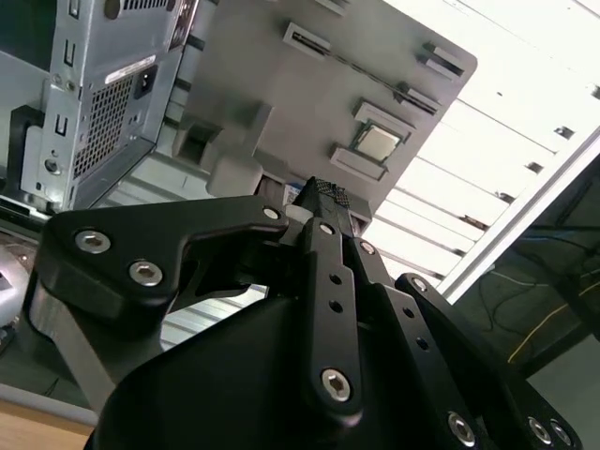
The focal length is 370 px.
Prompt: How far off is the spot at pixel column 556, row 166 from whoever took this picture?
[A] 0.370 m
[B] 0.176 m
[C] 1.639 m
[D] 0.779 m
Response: A

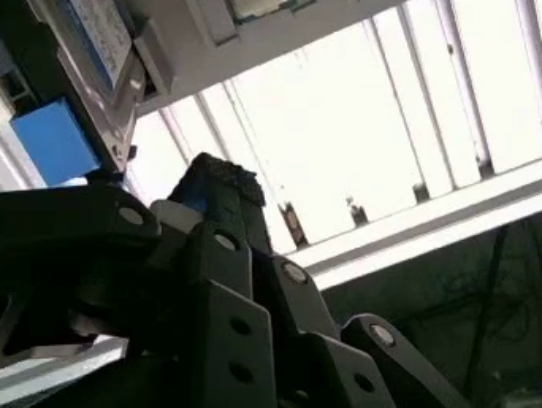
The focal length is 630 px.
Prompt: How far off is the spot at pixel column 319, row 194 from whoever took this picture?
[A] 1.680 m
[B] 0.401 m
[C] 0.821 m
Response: B

